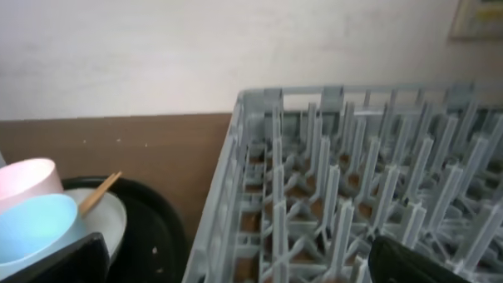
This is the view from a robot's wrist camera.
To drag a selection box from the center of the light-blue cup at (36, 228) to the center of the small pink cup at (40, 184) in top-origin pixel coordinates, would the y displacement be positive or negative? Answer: negative
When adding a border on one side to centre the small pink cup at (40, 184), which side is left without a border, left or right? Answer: right
